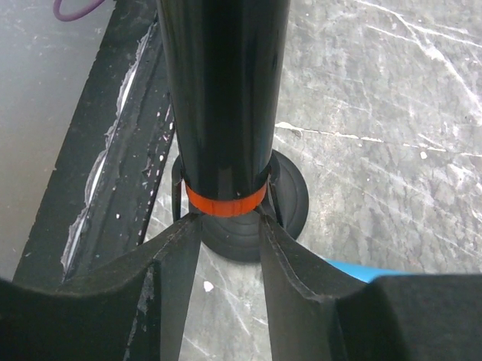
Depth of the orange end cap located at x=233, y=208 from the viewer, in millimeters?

about 126 mm

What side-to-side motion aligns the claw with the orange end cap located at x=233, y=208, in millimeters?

right: 4 mm

